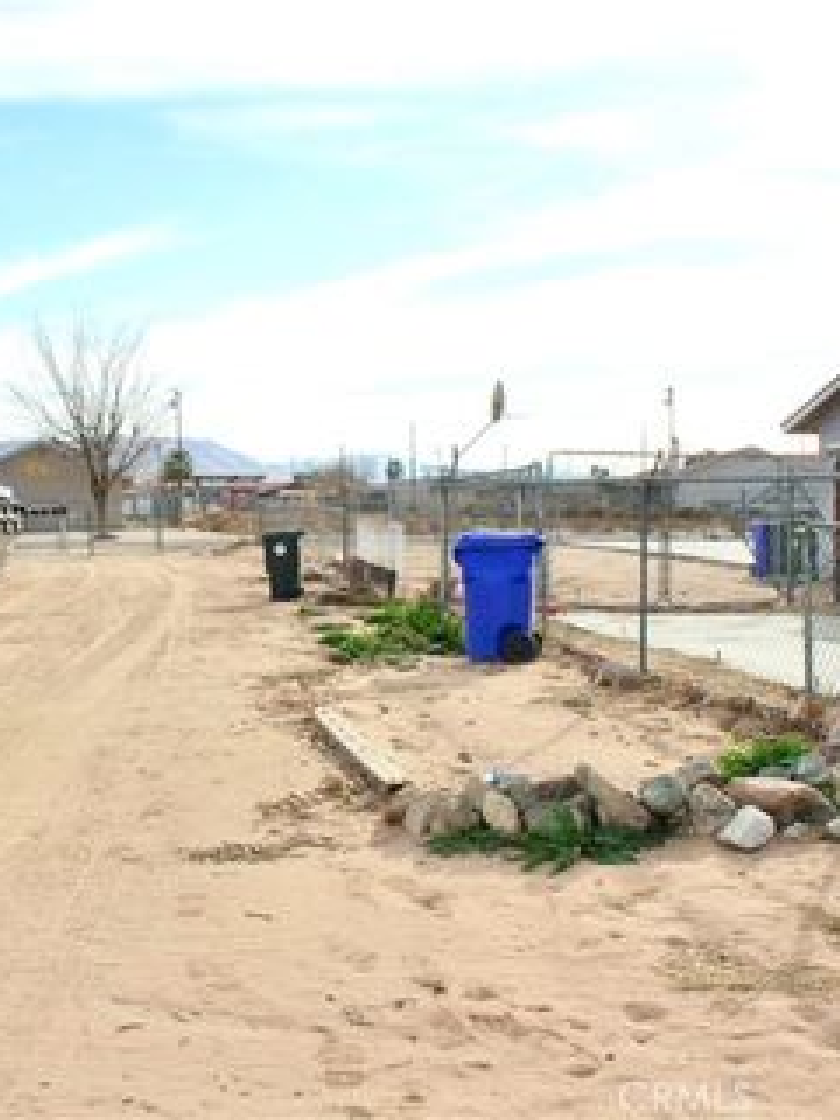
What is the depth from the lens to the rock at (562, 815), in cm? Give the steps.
Edge pixels: (525, 822), (591, 812)
True size parallel to the image plane ≈ 31.1 cm
Size in the image = √((591 − 525)² + (822 − 812)²) = 67 px
Focal length ≈ 1670 px
Distance from the camera = focal length × true size / size in the image = 1670 × 31.1 / 67 = 775.2 cm
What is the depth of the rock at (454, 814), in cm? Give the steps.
Edge pixels: (431, 817), (480, 817)
True size parallel to the image plane ≈ 23.8 cm
Size in the image = 480 − 431 = 49 px
Distance from the camera = focal length × true size / size in the image = 1670 × 23.8 / 49 = 811.1 cm
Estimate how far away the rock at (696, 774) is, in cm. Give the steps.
Edge pixels: (677, 776), (719, 768)
True size parallel to the image plane ≈ 20.8 cm
Size in the image = √((719 − 677)² + (776 − 768)²) = 43 px
Distance from the camera = focal length × true size / size in the image = 1670 × 20.8 / 43 = 807.8 cm
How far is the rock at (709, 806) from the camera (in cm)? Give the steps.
Edge pixels: (708, 781), (708, 838)
True size parallel to the image plane ≈ 26.5 cm
Size in the image = 838 − 781 = 57 px
Distance from the camera = focal length × true size / size in the image = 1670 × 26.5 / 57 = 776.4 cm
